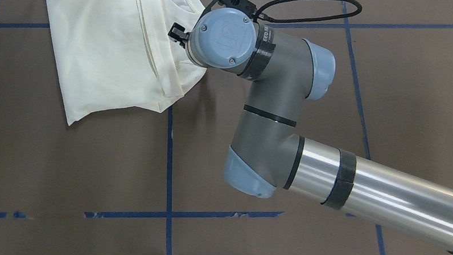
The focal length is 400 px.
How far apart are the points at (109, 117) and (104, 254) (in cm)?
25.8
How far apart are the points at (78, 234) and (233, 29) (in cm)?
49.8
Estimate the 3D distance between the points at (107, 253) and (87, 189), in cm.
12.2
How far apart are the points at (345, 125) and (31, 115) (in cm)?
64.7
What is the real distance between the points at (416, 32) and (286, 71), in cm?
54.8
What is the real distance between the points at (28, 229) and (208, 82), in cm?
45.1
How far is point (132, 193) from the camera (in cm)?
76.7
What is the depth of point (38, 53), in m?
0.870
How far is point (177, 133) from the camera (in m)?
0.810
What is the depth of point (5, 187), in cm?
76.7
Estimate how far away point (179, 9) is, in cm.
90.6
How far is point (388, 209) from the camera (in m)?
0.492
